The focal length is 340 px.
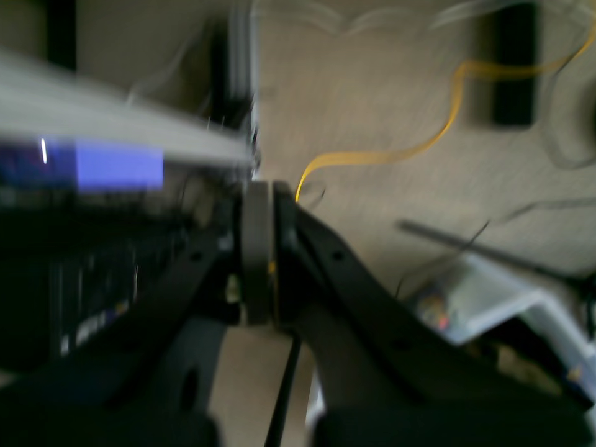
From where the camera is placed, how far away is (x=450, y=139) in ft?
2.491

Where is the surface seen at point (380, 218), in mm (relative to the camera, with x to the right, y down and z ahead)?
(188, -11, 807)

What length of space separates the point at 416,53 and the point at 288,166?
0.354m

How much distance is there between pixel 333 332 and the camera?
0.075m

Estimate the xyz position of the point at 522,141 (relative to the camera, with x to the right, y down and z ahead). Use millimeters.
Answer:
(459, -169, 743)

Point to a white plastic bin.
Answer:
(552,323)

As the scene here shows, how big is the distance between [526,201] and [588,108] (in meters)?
0.207

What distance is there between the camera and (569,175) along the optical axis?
745 mm

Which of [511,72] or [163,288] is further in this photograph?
[511,72]

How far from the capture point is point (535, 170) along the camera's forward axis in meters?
0.750

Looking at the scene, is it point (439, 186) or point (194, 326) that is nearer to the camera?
point (194, 326)

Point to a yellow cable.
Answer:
[454, 106]

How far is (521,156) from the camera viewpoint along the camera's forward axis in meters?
0.749

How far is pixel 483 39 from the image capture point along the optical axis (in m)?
0.717

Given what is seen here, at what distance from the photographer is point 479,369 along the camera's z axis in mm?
56

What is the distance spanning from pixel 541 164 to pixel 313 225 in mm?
826

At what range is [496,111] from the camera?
2.423 feet

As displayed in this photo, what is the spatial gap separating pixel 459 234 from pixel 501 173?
153 mm
